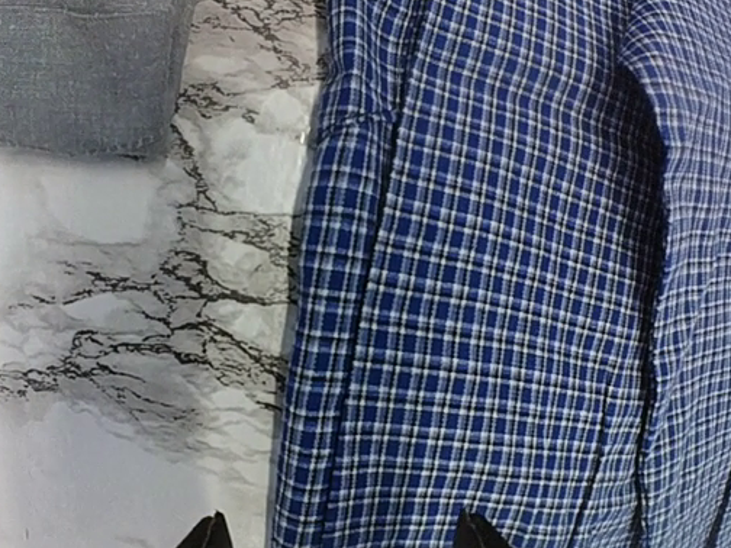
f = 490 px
Operator: Is the strip of image to the left of the dark blue checked shirt at (543, 345) narrower than the strip to its right?
A) no
B) yes
Robot: A
Operator: Would the dark blue checked shirt at (543, 345) get closer to the centre if the camera's view shifted left?
A) no
B) yes
Robot: A
